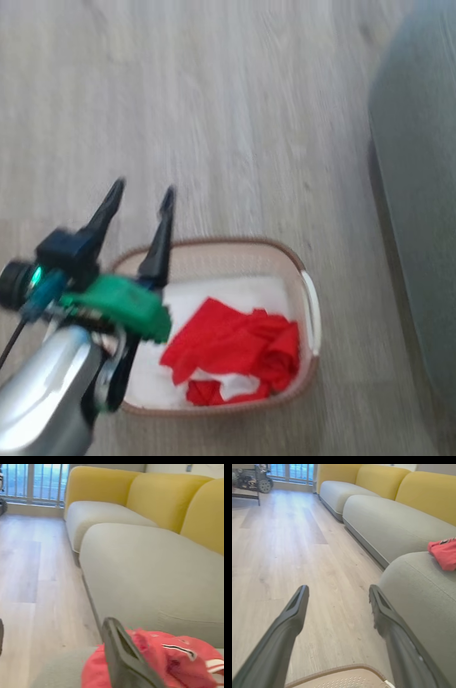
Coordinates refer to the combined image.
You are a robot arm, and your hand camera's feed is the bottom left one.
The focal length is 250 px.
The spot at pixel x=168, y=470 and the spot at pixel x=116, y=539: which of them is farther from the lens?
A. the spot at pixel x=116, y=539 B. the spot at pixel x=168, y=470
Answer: B.
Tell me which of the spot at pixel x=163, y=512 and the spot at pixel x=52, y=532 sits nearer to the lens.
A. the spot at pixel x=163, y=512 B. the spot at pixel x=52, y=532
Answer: A.
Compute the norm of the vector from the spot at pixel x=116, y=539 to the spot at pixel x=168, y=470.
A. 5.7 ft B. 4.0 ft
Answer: A.
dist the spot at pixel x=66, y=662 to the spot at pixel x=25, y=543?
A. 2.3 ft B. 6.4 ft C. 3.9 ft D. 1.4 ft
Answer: B.
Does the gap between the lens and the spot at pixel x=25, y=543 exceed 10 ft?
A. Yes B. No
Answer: B.
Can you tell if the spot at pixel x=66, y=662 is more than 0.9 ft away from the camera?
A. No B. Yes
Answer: B.
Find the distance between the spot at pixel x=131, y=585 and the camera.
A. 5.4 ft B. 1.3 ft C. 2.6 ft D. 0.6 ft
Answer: C.
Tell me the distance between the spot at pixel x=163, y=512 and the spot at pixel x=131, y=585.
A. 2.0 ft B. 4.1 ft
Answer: B.
